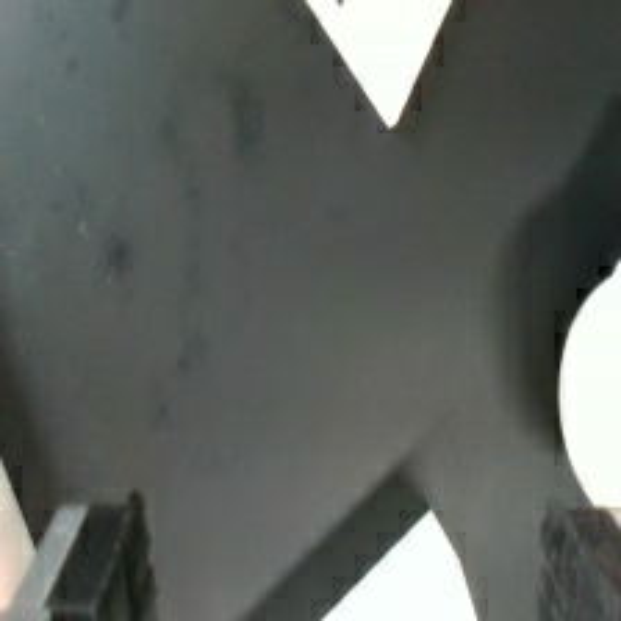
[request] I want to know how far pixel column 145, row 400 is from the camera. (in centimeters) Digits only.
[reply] 18.2
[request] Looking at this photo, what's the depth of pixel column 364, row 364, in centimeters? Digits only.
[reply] 19.1
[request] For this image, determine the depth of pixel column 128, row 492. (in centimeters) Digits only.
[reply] 18.4
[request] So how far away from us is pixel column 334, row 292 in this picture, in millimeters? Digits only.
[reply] 188
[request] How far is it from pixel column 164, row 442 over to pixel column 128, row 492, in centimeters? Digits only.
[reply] 1.9
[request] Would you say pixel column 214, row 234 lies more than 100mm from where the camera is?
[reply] Yes.
